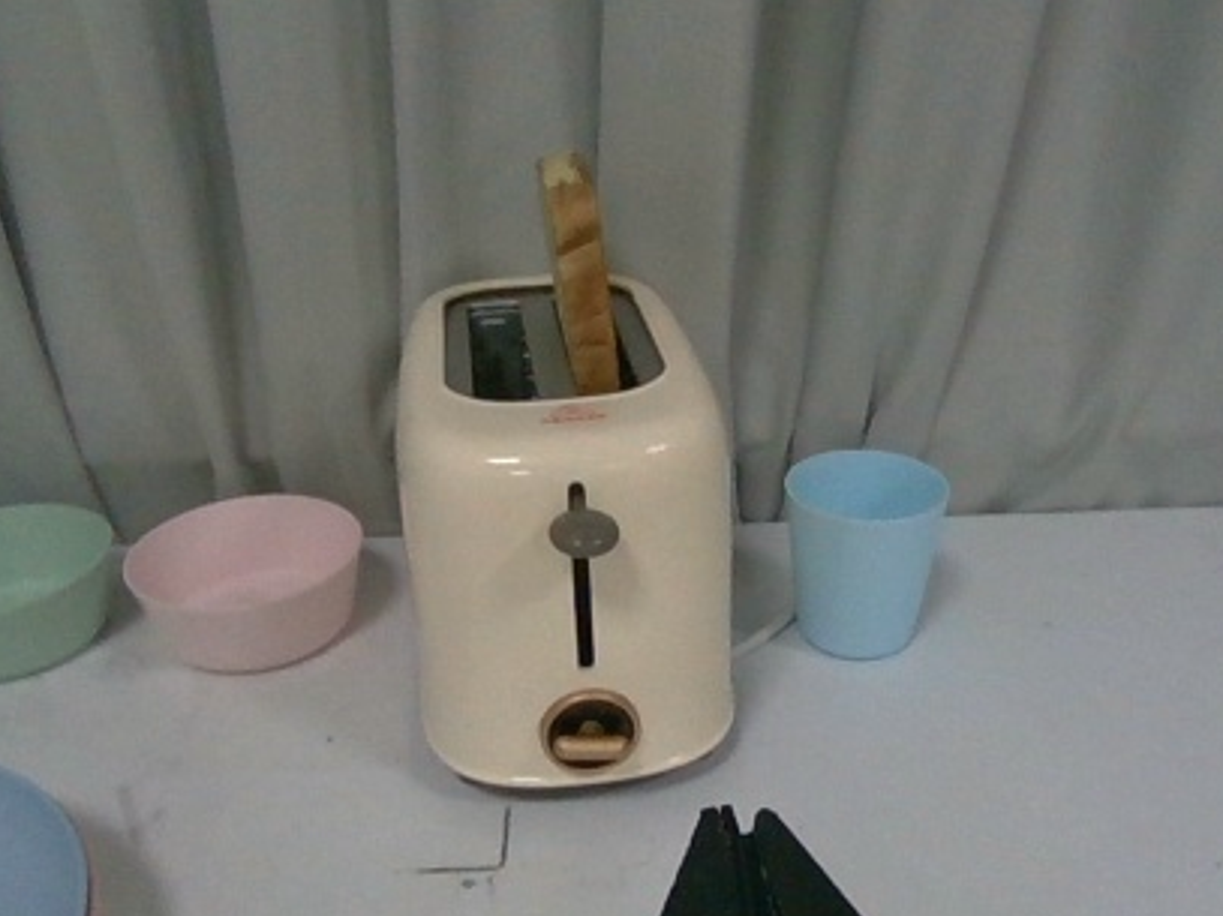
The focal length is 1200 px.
Quick one: is the toaster at (569, 518) under 20 cm wide?
a) No
b) Yes

b) Yes

What distance separates the toaster at (569, 518) from the camera?
a) 41.4 cm
b) 22.4 cm

a) 41.4 cm

